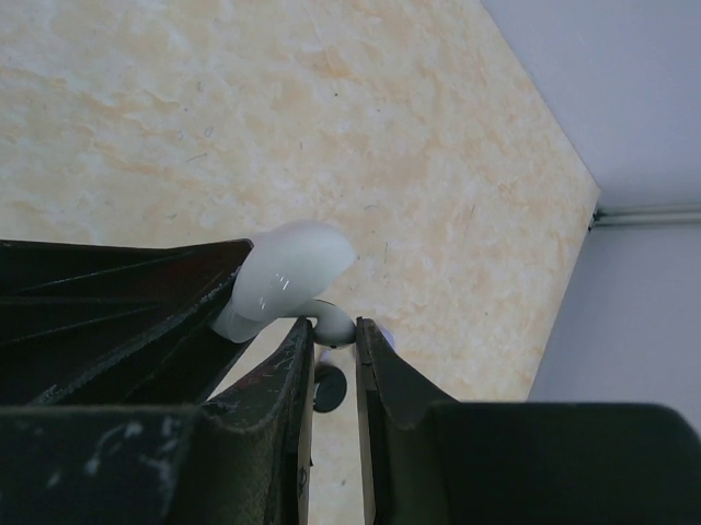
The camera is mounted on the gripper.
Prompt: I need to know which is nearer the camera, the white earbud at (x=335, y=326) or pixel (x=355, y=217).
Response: The white earbud at (x=335, y=326)

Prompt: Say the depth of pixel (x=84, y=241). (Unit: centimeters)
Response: Roughly 32.2 centimeters

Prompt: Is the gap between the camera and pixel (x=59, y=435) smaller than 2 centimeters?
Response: No

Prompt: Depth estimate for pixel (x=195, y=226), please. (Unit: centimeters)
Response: Roughly 36.9 centimeters

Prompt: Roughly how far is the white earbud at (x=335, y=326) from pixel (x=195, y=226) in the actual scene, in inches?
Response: Roughly 10.3 inches

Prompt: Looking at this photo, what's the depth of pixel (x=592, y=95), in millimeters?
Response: Roughly 623 millimeters

